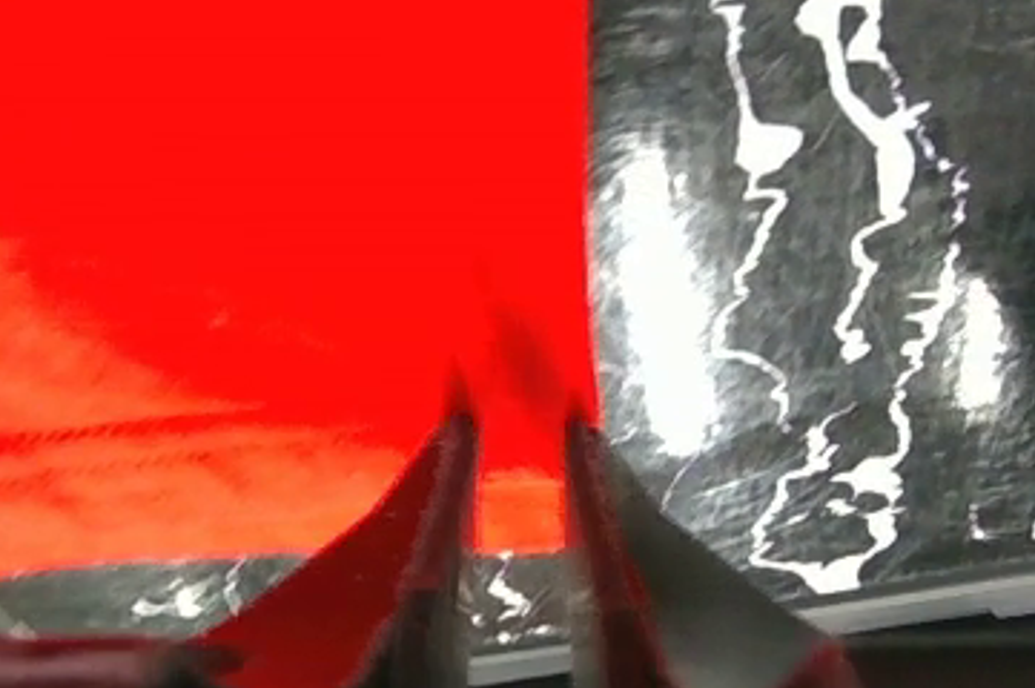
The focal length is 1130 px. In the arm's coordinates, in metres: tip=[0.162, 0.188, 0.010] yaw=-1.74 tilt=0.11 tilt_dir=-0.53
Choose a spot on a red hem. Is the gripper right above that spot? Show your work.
Red hem: pixel (520, 514)
Spot straight below the gripper: (516, 427)
Error right in the picture ≈ 0.000 m
Error up in the picture ≈ -0.020 m
Picture right, in the arm's axes = (cos(yaw), sin(yaw)) = (cos(-1.74), sin(-1.74)) = (-0.168, -0.986)
Picture up, in the arm's axes = (-sin(yaw), cos(yaw)) = (0.986, -0.168)
Move = error right · picture right + error up · picture up = 0.000 · (-0.168, -0.986) + (-0.020) · (0.986, -0.168) = (-0.020, 0.003) m
Target = tip + move = (0.162, 0.188) + (-0.020, 0.003) = (0.142, 0.191) m
Length of the move = √((-0.020)² + 0.003²) = 0.02022 m
Lined up (within 0.02 m)? 0.02022 ≥ 0.02, so no
